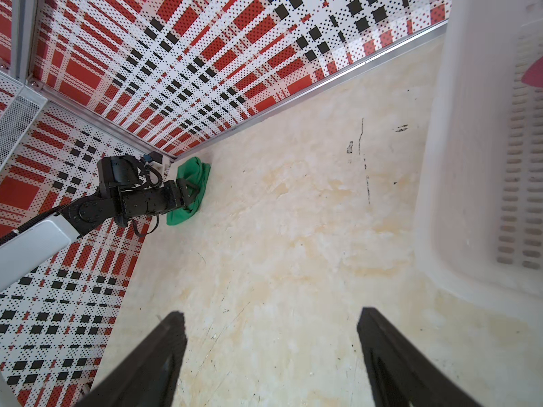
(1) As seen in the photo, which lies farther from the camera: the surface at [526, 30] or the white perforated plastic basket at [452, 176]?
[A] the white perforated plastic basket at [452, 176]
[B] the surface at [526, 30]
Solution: B
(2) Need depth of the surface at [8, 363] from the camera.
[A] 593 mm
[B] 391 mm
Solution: A
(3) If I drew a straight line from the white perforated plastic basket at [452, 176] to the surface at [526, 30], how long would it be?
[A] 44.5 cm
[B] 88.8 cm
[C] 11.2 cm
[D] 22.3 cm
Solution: D
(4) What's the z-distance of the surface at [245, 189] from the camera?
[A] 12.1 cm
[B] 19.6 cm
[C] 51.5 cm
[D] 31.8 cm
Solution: C
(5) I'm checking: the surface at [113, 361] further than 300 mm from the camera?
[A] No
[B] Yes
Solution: B
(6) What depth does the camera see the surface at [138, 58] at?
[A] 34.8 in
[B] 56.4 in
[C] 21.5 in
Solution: C
